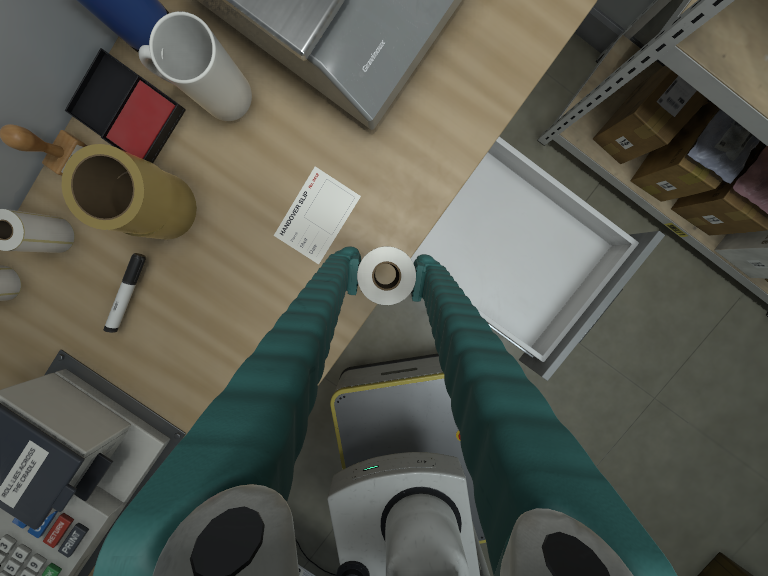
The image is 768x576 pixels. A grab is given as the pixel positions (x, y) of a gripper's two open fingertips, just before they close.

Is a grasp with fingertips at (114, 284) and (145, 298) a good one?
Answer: Yes

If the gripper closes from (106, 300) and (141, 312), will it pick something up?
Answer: Yes

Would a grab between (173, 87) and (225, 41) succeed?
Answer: Yes

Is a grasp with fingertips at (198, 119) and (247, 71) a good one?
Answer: No

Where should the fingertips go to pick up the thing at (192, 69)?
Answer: [[176, 91], [223, 39]]

